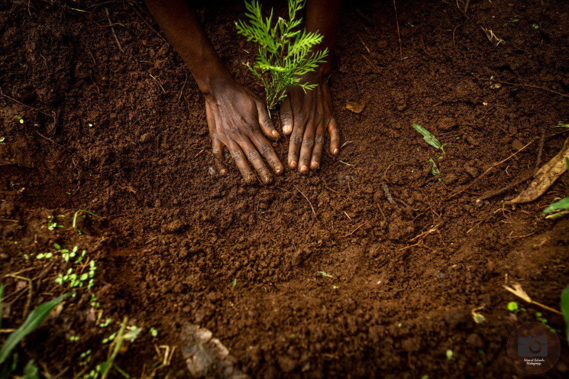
Question: From this vantage point, how far off is the dried twig at (114, 31)? Reply in plain English.
Answer: In camera coordinates, the dried twig at (114, 31) has a depth of 23.8 inches.

Question: Where along the depth axis is the stick in soil at (523, 178), counting from the camera? Reply in plain English.
Answer: The stick in soil at (523, 178) lies at roughly 21.3 inches from the camera.

Question: Determine whether pixel (407, 268) is located at a distance greater than 10 inches from the camera. Answer yes or no.
Answer: yes

Question: Does pixel (186, 105) or pixel (173, 254) sit farther from the camera? Reply in plain English.
Answer: Of pixel (186, 105) and pixel (173, 254), the more remote from the camera is pixel (186, 105).

